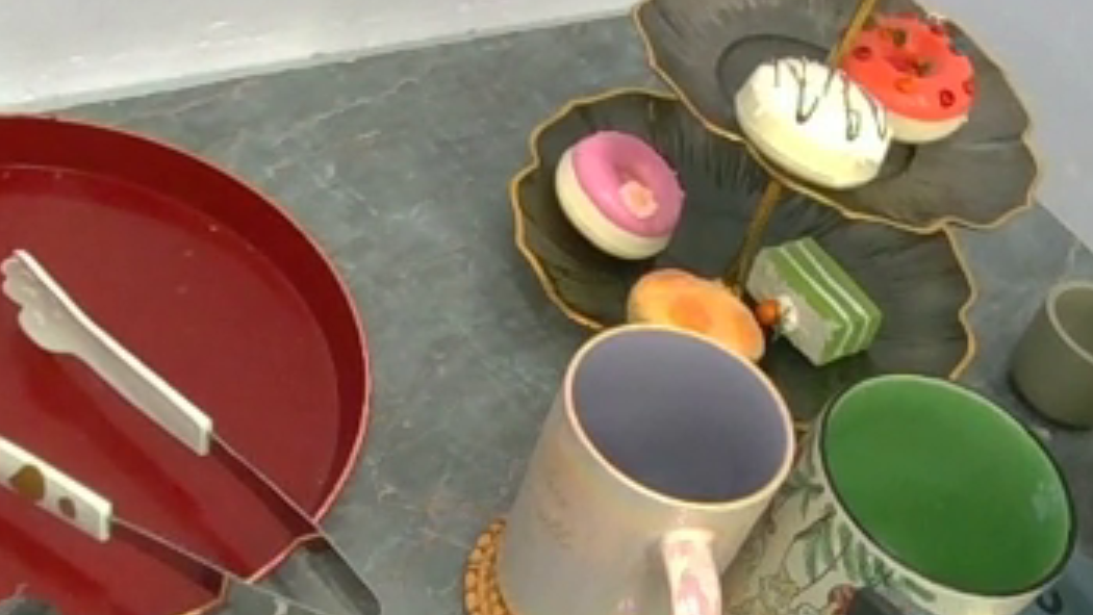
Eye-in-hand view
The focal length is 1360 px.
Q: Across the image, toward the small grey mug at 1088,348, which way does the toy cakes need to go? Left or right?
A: right
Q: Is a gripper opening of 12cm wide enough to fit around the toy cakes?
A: yep
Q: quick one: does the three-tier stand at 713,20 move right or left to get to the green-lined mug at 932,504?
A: right
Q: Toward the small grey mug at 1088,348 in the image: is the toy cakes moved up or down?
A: down
